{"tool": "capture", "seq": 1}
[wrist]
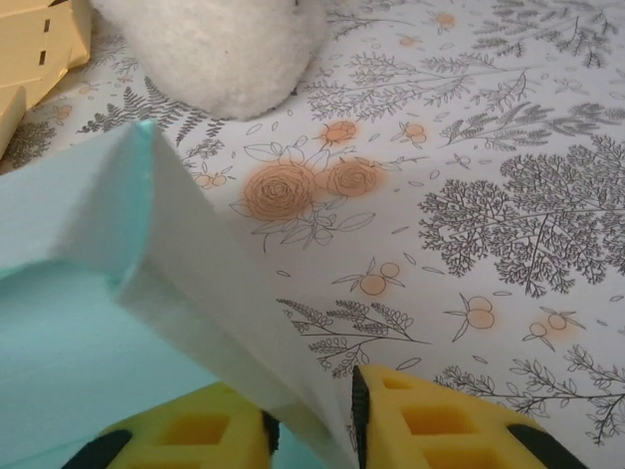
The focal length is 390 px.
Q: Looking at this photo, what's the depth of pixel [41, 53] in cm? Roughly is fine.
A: 34 centimeters
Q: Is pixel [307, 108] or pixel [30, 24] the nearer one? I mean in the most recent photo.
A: pixel [307, 108]
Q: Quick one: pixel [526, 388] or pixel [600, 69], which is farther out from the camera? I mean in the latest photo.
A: pixel [600, 69]
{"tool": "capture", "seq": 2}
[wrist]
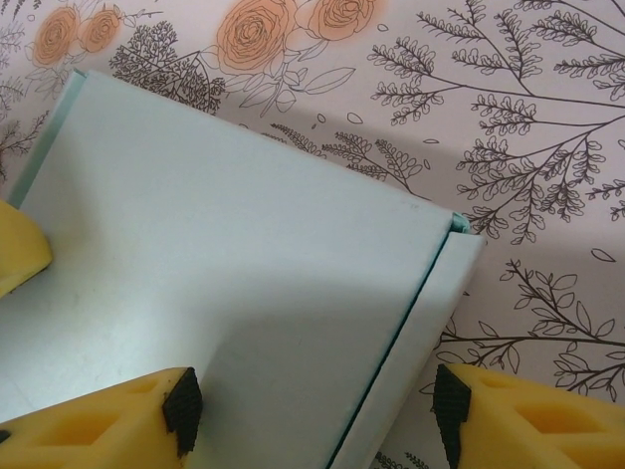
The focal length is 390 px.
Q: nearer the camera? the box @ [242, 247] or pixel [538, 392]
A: pixel [538, 392]
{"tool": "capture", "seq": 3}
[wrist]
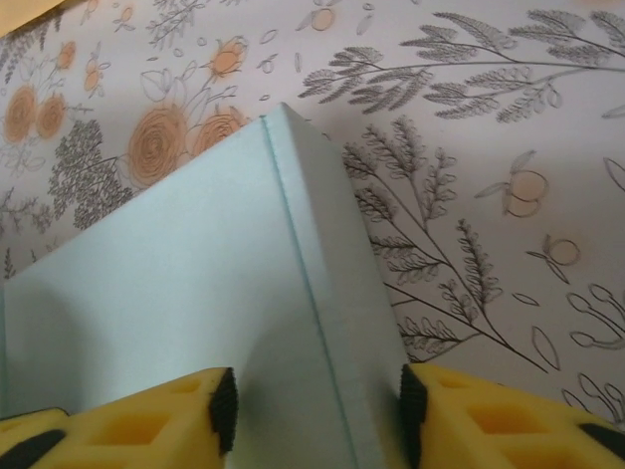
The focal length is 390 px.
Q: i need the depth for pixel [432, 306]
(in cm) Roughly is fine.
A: 12 centimeters
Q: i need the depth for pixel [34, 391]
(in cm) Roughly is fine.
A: 14 centimeters
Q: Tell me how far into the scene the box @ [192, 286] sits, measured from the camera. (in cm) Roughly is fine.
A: 11 centimeters
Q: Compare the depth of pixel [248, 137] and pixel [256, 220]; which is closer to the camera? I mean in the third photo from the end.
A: pixel [256, 220]
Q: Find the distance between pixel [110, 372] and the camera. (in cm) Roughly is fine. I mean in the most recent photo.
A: 12 centimeters
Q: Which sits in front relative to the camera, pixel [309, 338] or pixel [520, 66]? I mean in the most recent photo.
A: pixel [309, 338]
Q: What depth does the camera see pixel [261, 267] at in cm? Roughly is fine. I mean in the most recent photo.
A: 10 centimeters
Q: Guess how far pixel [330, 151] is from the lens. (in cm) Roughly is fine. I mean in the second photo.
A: 14 centimeters
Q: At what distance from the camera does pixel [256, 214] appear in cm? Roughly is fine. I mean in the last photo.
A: 10 centimeters
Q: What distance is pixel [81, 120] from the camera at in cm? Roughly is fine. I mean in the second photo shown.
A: 13 centimeters
